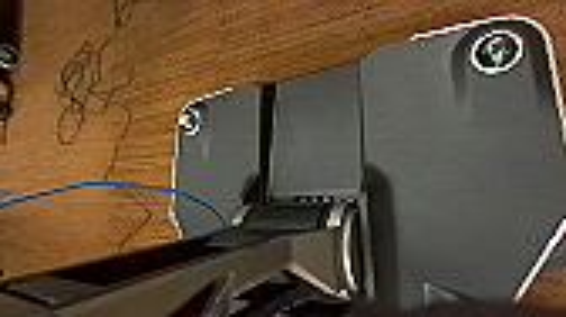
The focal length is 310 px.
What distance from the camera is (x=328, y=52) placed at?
77.3 cm

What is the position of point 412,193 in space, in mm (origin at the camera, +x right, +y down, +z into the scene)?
(174, 48, 409)

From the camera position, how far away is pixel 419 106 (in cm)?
42.5

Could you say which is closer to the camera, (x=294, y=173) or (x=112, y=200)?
(x=294, y=173)

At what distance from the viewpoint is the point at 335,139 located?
51.5 centimetres

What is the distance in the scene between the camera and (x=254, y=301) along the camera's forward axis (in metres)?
0.312

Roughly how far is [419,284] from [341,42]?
1.900 feet

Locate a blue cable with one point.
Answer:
(92, 183)

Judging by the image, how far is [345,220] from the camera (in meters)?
0.368

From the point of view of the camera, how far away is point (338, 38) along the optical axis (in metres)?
0.757

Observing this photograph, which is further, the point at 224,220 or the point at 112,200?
the point at 112,200

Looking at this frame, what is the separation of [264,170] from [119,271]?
0.328m

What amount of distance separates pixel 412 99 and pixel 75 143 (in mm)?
1350

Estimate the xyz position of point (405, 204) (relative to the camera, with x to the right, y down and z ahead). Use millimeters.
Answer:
(166, 62, 409)

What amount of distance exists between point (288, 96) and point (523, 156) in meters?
0.380

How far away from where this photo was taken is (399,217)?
410 mm

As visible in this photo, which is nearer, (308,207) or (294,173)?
(308,207)

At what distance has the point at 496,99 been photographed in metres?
0.382
